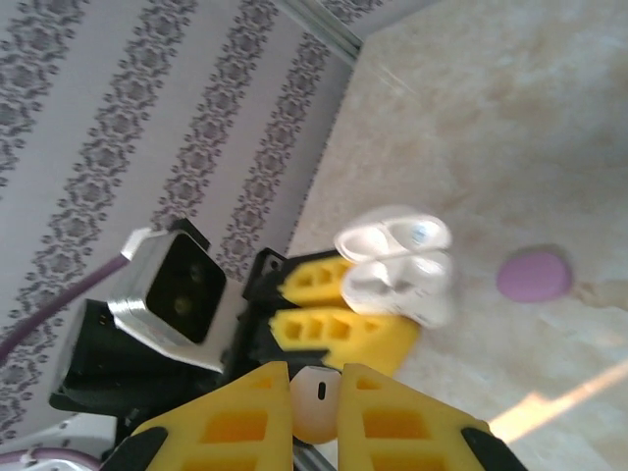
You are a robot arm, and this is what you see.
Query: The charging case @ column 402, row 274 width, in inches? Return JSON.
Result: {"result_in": 1.7}
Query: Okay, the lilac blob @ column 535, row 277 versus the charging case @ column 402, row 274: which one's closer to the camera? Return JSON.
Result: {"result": "charging case"}
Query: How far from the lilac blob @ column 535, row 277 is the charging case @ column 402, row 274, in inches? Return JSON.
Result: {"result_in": 9.6}
